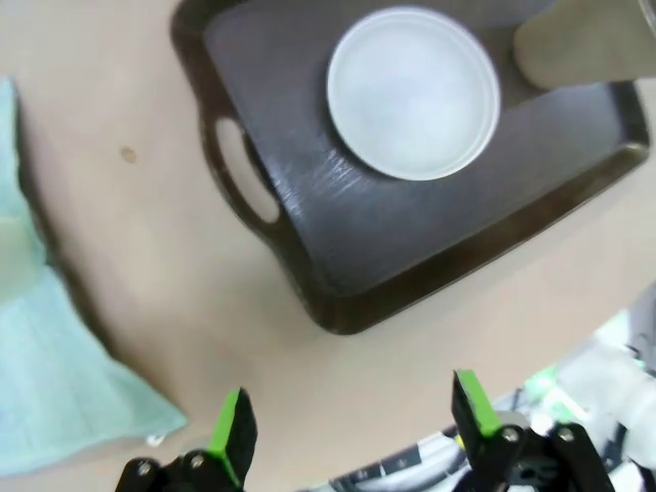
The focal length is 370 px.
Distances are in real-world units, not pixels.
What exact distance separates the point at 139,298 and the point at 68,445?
185 millimetres

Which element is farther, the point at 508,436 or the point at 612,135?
the point at 612,135

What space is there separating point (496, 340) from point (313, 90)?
0.288m

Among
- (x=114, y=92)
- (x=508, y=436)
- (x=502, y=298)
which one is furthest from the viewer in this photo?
(x=502, y=298)

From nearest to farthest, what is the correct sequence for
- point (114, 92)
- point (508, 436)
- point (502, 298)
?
1. point (508, 436)
2. point (114, 92)
3. point (502, 298)

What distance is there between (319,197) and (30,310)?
254mm

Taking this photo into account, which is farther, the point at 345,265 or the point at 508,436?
the point at 345,265

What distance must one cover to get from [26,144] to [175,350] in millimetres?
210

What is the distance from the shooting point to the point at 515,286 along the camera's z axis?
323mm

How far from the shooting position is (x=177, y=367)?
28.4cm

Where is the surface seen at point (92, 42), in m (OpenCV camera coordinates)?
(-0.177, -0.162, 0.213)

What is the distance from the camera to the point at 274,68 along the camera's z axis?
0.250 m

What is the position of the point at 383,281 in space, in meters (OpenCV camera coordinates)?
(0.050, 0.023, 0.301)

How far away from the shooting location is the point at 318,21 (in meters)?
0.248

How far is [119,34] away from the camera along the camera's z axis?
217mm

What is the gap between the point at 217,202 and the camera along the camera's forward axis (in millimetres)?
263

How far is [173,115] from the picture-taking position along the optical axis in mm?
242

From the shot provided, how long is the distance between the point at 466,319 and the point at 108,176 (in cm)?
33.2

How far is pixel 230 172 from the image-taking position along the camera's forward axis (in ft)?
0.853

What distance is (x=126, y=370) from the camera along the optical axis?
0.890 ft

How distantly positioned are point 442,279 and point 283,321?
140 millimetres

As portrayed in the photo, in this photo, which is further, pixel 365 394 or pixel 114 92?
pixel 365 394

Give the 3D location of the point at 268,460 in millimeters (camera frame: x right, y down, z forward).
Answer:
(-54, 203, 325)
